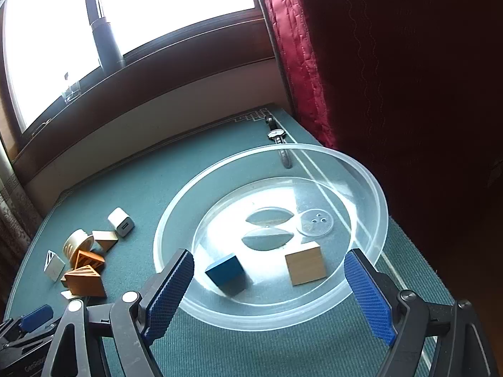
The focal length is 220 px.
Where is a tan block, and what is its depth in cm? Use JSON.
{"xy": [306, 266], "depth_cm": 16.9}
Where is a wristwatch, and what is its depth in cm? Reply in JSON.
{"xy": [278, 134], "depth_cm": 37.4}
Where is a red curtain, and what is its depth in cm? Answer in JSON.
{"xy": [304, 65], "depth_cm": 31.0}
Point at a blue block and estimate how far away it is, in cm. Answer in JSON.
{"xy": [226, 273], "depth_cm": 17.7}
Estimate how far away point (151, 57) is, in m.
0.396
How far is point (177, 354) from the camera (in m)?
0.132
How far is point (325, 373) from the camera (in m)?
0.107
